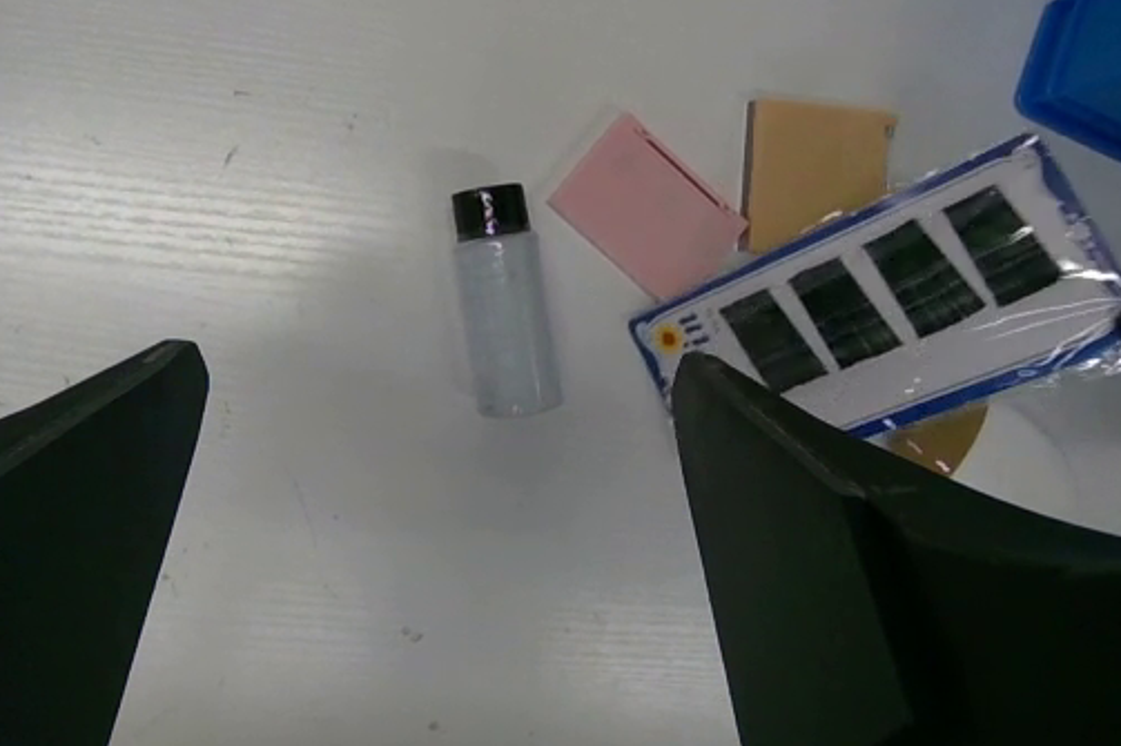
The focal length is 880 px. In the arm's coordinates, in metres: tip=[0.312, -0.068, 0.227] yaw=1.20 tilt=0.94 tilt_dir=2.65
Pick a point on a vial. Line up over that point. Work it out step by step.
Vial: pixel (495, 259)
Where the gripper would land: (367, 334)
Offset right in the image ≈ 0.046 m
Offset up in the image ≈ 0.030 m
Image right, in the arm's axes = (cos(yaw), sin(yaw)) = (cos(1.20), sin(1.20)) = (0.362, 0.932)
Image up, in the arm's axes = (-sin(yaw), cos(yaw)) = (-0.932, 0.362)
Move = offset right × image right + offset up × image up = 0.046 × (0.362, 0.932) + 0.030 × (-0.932, 0.362) = (-0.011, 0.054) m
Target = tip + move = (0.312, -0.068) + (-0.011, 0.054) = (0.301, -0.014) m
Length of the move = √((-0.011)² + 0.054²) = 0.055 m
Lined up before the move (within 0.02 m)? 0.055 ≥ 0.02, so no
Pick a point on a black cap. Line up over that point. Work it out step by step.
Black cap: pixel (491, 210)
Where the gripper would land: (367, 334)
Offset right in the image ≈ 0.044 m
Offset up in the image ≈ 0.048 m
Image right, in the arm's axes = (cos(yaw), sin(yaw)) = (cos(1.20), sin(1.20)) = (0.362, 0.932)
Image up, in the arm's axes = (-sin(yaw), cos(yaw)) = (-0.932, 0.362)
Move = offset right × image right + offset up × image up = 0.044 × (0.362, 0.932) + 0.048 × (-0.932, 0.362) = (-0.029, 0.058) m
Target = tip + move = (0.312, -0.068) + (-0.029, 0.058) = (0.283, -0.010) m
Length of the move = √((-0.029)² + 0.058²) = 0.065 m
Lined up before the move (within 0.02 m)? 0.065 ≥ 0.02, so no
